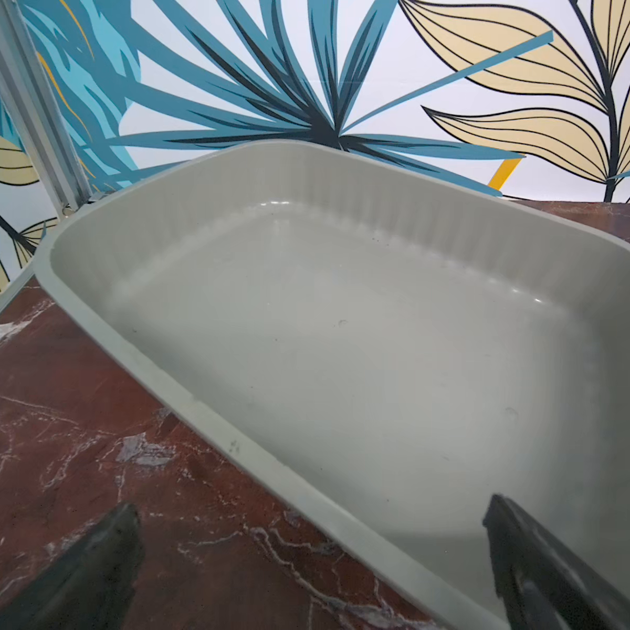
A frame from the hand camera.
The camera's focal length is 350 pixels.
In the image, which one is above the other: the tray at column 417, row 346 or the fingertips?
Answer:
the tray at column 417, row 346
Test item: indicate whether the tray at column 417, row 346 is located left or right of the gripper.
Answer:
right
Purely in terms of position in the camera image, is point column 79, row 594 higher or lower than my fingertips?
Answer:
lower
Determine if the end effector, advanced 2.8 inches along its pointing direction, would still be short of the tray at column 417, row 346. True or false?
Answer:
true
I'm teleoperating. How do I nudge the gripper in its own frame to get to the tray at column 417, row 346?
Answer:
2.9 inches right, then 1.7 inches down, then 5.9 inches forward
